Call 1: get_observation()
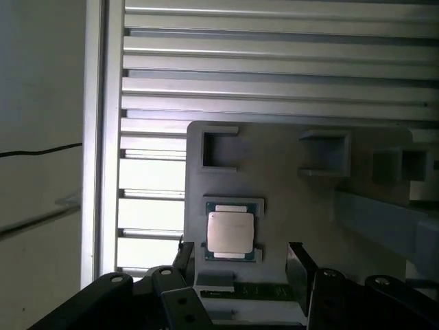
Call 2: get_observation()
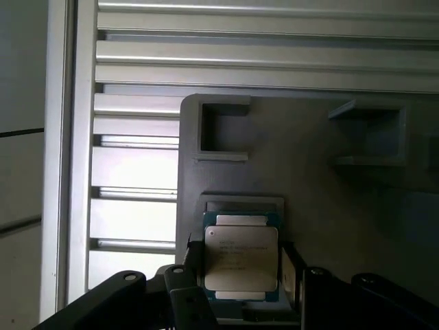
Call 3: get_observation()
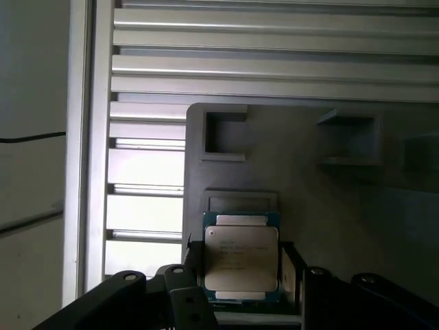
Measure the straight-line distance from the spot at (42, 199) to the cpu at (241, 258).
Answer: Looks like 46.0 inches.
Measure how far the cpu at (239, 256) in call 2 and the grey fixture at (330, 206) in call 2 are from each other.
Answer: approx 3.2 inches
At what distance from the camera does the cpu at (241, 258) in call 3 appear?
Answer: Approximately 6.1 inches.
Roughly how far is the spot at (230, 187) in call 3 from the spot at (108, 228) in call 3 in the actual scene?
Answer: Roughly 4.4 inches.
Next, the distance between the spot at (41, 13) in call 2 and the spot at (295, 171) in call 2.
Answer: About 50.1 inches apart.
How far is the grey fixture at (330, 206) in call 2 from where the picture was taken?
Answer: The depth is 7.7 inches.
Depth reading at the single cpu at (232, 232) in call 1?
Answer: Maybe 9.8 inches.
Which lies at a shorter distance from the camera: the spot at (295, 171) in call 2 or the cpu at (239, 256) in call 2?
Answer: The closer one is the cpu at (239, 256) in call 2.
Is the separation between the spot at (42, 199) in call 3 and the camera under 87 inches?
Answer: yep
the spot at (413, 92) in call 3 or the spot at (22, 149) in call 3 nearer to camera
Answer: It looks like the spot at (413, 92) in call 3 is nearer.
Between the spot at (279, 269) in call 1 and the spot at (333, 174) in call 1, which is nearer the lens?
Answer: The spot at (333, 174) in call 1 is the nearer one.
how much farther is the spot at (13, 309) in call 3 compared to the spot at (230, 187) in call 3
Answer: Something like 34.0 inches.
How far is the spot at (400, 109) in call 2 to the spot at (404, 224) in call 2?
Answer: Roughly 2.7 inches in a straight line.
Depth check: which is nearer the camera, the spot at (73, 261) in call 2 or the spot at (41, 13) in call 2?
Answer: The spot at (73, 261) in call 2 is in front.
